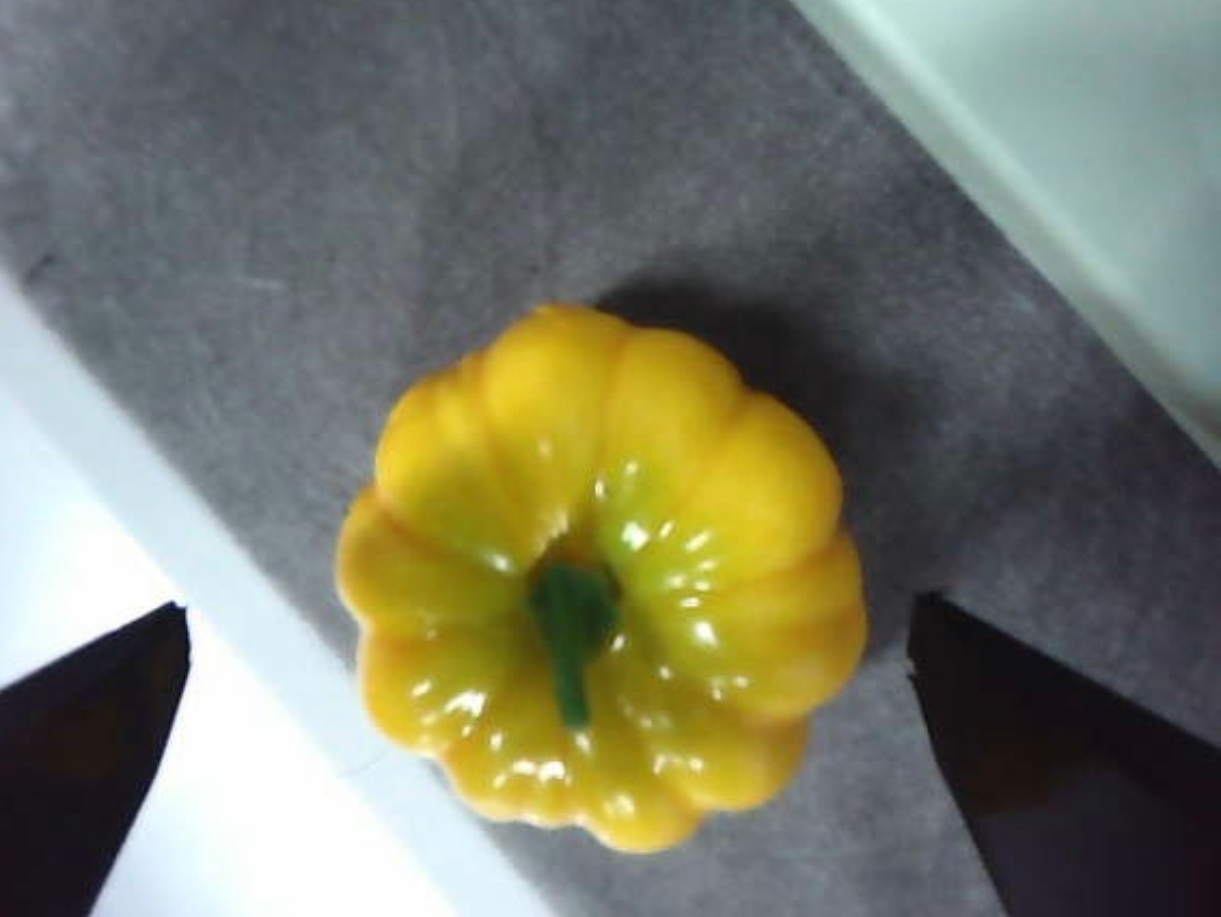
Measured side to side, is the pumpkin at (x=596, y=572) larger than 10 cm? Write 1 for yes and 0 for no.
0
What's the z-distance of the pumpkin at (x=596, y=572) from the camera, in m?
0.134
